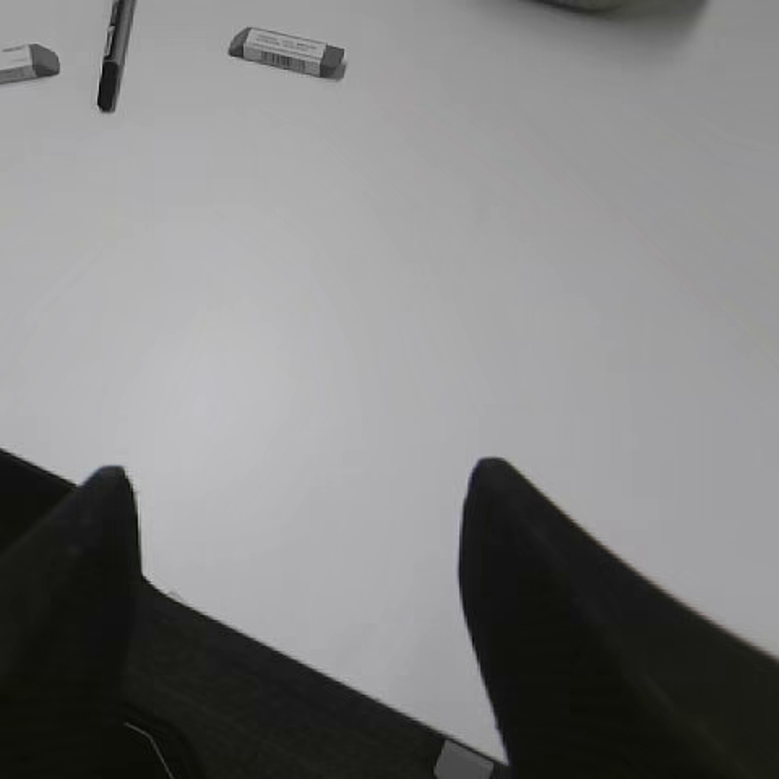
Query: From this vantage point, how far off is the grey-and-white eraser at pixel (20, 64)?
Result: 429 mm, roughly.
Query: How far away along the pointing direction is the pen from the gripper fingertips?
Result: Close to 355 mm.
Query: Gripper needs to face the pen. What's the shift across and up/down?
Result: The move is 100 mm left and 28 mm up.
